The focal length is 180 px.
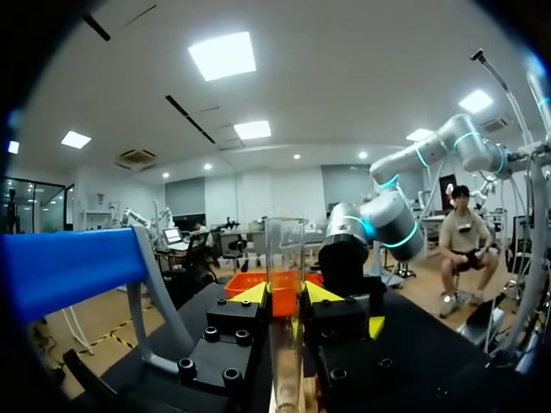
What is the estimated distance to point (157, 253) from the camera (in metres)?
1.563

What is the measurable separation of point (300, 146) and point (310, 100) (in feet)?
5.302

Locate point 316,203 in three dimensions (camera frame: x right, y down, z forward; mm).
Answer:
(947, -360, 5404)

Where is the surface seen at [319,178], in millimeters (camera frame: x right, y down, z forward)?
(1069, -1126, 5417)

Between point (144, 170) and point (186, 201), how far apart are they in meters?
2.027

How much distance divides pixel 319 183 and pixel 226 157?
2.827 metres

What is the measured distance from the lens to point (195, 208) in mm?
5393

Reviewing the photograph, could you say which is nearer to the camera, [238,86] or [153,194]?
[238,86]

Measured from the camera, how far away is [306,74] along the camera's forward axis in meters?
1.651

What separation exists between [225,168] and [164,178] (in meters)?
2.111

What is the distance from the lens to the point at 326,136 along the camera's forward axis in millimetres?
3557

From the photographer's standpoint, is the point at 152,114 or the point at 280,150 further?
the point at 280,150

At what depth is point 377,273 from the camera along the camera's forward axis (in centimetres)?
223.9

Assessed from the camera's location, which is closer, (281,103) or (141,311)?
(141,311)

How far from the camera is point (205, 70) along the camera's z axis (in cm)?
128.5

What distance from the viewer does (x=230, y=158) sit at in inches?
162.04

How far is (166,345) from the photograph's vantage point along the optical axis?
0.264 meters

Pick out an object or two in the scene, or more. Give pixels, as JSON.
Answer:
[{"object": "test tube", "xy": [285, 245]}]
